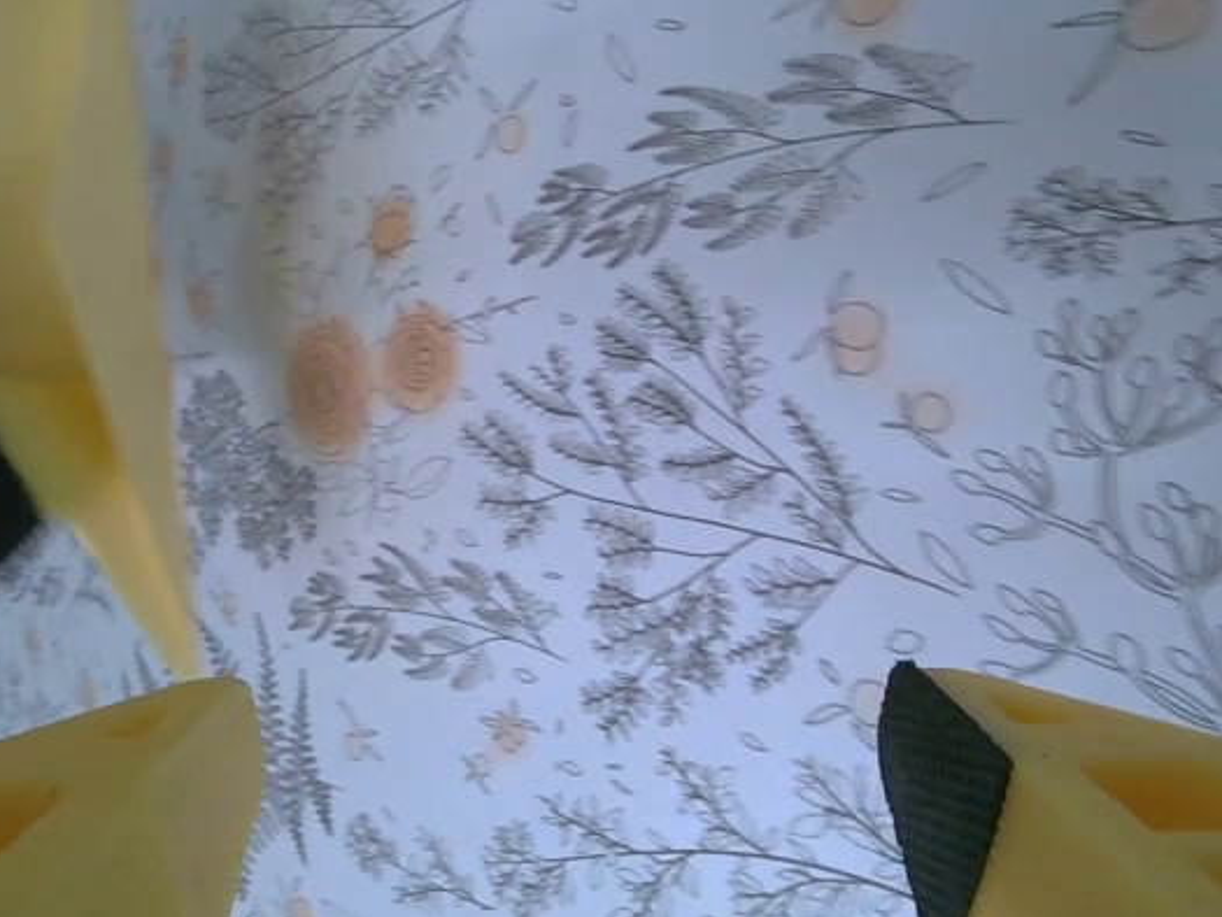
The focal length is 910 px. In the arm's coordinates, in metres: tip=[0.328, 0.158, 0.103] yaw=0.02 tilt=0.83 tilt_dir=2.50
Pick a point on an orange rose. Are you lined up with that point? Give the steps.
Orange rose: at (329, 387)
Going straight down, the gripper lands at: (904, 575)
Offset right in the picture: about -0.166 m
Offset up in the picture: about 0.037 m
Picture right, in the arm's axes = (cos(yaw), sin(yaw)) = (cos(0.02), sin(0.02)) = (1.000, 0.020)
Picture up, in the arm's axes = (-sin(yaw), cos(yaw)) = (-0.020, 1.000)
Move = offset right * picture right + offset up * picture up = -0.166 * (1.000, 0.020) + 0.037 * (-0.020, 1.000) = (-0.167, 0.034) m
New position = tip + move = (0.328, 0.158) + (-0.167, 0.034) = (0.161, 0.192) m
Length of the move = sqrt((-0.167)^2 + 0.034^2) = 0.170 m
Lined up (within 0.02 m)? 0.170 >= 0.02, so no
